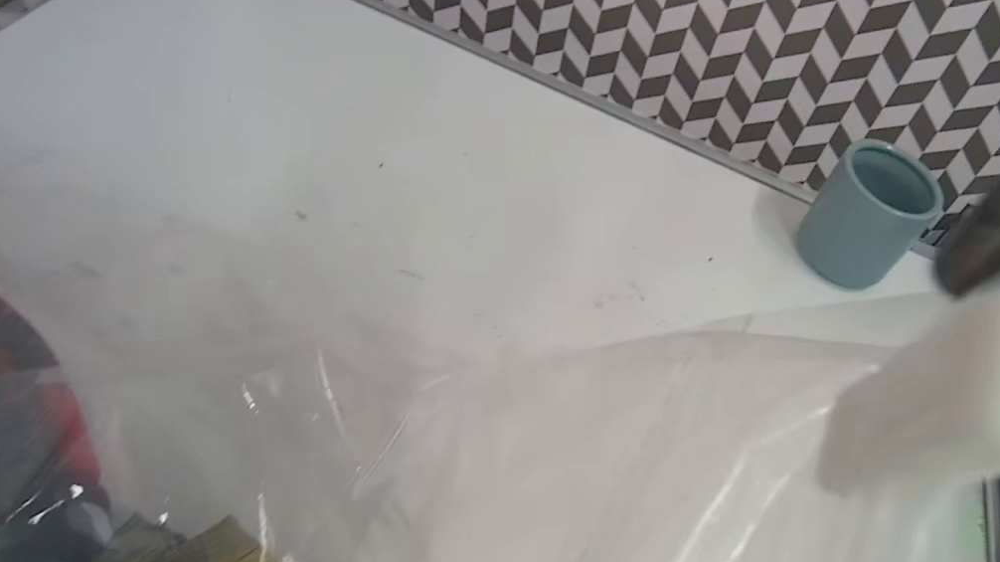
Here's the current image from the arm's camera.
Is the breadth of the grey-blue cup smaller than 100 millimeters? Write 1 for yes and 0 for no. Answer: 1
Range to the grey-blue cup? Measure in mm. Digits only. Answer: 432
